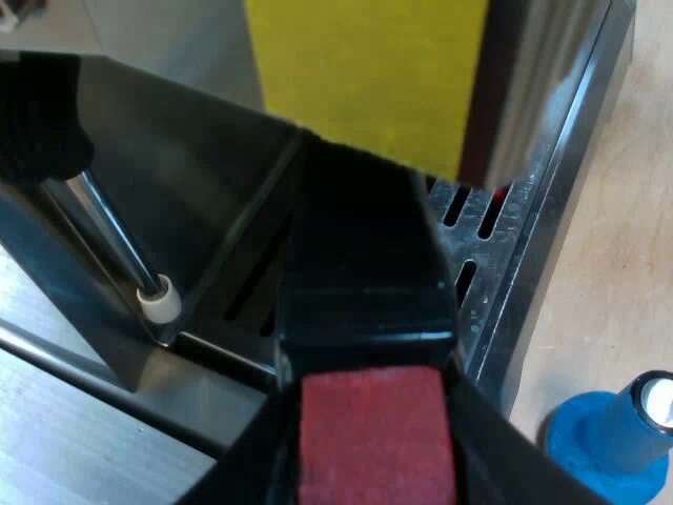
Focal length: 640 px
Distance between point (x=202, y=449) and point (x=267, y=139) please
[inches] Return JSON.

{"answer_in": 5}

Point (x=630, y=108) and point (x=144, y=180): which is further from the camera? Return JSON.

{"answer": "point (x=630, y=108)"}

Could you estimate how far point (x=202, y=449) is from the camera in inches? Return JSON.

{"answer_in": 9}

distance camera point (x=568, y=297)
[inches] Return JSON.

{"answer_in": 13}

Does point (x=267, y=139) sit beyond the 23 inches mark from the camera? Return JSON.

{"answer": false}

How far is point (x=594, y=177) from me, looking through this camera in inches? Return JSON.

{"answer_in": 14}

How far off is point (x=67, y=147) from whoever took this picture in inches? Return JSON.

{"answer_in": 6}

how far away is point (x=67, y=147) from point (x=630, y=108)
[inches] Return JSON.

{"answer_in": 14}

